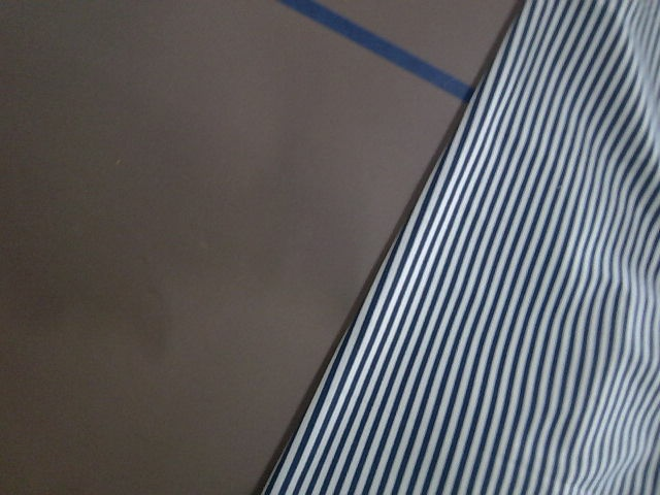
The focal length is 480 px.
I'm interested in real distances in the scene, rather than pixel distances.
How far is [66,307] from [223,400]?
8.0cm

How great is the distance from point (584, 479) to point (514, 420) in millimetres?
50

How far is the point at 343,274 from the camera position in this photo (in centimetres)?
23.1

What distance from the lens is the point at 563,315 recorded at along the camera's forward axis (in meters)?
0.258

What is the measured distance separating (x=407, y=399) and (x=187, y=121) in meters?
0.170

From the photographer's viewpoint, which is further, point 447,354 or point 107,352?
point 447,354

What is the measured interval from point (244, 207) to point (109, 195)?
0.060 metres

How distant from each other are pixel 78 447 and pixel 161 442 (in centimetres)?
3.4

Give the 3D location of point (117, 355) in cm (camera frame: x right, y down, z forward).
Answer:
(-9.4, 4.6, 21.0)

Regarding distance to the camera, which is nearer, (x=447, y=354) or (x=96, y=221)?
(x=96, y=221)

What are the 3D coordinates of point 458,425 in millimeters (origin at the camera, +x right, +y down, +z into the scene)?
(64, 87, 239)

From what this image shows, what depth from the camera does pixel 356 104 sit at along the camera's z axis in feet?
0.777

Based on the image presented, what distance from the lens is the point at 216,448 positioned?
0.215 meters

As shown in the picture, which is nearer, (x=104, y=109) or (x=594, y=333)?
(x=104, y=109)

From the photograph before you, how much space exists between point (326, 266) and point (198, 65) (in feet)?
0.370

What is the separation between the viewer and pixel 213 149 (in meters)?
0.225

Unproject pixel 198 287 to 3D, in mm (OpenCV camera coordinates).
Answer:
(-60, 17, 217)

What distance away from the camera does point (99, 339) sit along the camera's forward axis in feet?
0.689

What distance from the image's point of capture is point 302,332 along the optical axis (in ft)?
0.738

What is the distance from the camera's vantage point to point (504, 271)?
0.254 m

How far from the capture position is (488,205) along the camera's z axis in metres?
0.255
